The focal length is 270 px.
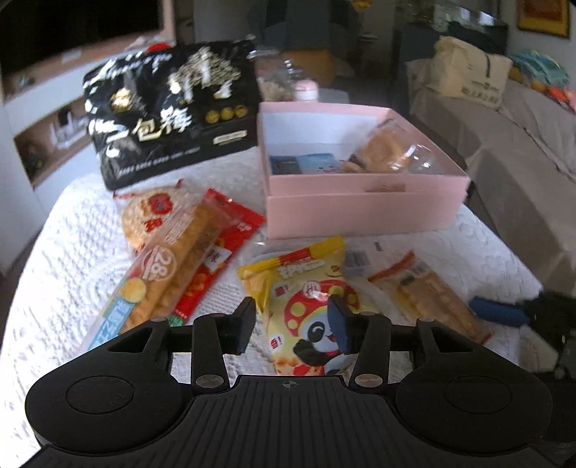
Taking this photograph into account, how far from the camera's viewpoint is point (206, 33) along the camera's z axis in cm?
221.9

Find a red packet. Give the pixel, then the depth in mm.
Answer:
[220,259], 215 mm

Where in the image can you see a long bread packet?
[169, 274]

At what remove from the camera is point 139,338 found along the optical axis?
7.7cm

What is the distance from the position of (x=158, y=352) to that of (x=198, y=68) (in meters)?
0.344

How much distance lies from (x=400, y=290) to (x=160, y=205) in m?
0.229

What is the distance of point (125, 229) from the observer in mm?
223

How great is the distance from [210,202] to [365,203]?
12.9cm

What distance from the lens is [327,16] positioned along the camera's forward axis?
1298 millimetres

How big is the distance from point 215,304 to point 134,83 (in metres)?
0.280

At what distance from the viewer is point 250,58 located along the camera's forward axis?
1.047 feet

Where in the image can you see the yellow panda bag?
(306, 299)

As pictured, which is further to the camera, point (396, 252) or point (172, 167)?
point (172, 167)

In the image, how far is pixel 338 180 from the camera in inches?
8.18

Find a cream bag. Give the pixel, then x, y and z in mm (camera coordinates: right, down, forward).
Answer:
(468, 72), at (1051, -962, 1108)

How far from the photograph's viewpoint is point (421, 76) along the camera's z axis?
1452 mm

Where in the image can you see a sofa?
[522, 151]

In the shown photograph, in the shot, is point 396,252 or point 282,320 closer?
point 282,320

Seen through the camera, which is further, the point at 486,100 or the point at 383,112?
the point at 486,100

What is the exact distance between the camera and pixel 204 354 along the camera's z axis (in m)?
0.072

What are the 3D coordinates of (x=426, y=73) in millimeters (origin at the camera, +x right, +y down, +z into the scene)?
(930, -1106, 1428)

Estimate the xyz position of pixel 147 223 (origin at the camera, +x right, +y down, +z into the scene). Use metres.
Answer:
(-0.133, -0.012, 0.227)
